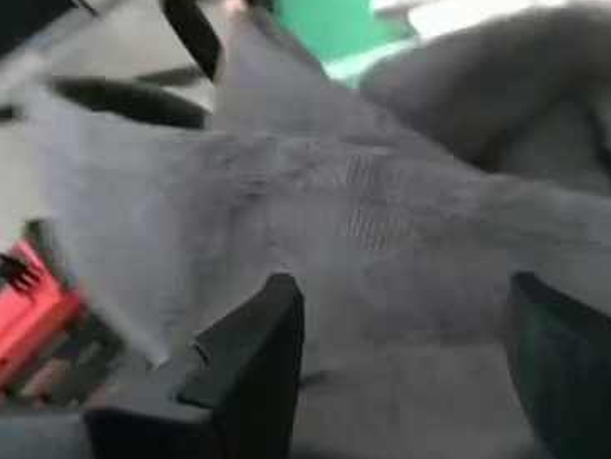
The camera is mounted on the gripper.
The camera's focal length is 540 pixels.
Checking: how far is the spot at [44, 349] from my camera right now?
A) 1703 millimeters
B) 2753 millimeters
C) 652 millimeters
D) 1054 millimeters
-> D) 1054 millimeters
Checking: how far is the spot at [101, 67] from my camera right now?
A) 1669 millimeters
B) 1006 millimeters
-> A) 1669 millimeters
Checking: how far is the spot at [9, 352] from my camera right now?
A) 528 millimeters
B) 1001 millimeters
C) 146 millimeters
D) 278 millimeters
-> B) 1001 millimeters
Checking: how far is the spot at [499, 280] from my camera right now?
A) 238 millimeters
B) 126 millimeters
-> B) 126 millimeters
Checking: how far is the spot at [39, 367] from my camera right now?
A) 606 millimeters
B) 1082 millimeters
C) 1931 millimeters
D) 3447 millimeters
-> B) 1082 millimeters
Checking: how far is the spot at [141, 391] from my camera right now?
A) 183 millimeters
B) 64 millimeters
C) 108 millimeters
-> B) 64 millimeters
